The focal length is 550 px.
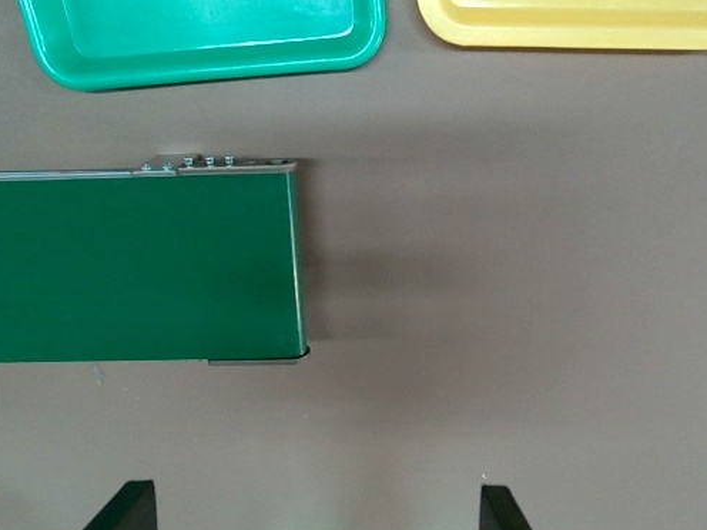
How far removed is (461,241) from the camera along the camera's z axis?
0.47 meters

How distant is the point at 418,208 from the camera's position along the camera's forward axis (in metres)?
0.47

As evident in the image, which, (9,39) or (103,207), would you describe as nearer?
(103,207)

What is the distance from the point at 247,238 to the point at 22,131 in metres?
0.21

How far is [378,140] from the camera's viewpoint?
0.45 m

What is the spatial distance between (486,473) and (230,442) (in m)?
0.27

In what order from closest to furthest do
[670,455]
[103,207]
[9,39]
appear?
1. [103,207]
2. [9,39]
3. [670,455]

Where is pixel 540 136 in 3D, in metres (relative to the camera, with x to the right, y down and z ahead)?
(0.149, -0.102, 0.441)

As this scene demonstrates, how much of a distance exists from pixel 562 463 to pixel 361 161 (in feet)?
1.24

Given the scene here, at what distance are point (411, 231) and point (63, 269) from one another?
0.28m

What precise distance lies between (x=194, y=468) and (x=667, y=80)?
56.4 centimetres

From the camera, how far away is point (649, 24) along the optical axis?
0.39 m

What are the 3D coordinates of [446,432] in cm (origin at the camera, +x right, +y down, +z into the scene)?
(9.5, 17.1, 55.1)

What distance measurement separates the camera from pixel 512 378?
1.723 ft

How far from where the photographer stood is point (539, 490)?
22.76 inches

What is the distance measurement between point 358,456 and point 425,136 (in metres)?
0.33

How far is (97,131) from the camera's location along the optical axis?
0.45 meters

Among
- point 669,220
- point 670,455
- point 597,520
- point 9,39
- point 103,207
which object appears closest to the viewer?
point 103,207

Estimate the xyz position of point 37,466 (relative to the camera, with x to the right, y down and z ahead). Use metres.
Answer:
(-0.339, 0.217, 0.580)

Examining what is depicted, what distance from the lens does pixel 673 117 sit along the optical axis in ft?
1.42

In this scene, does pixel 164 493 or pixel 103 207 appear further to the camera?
pixel 164 493

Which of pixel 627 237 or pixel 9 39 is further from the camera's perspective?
pixel 627 237

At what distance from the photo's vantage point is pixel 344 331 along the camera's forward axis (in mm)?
510
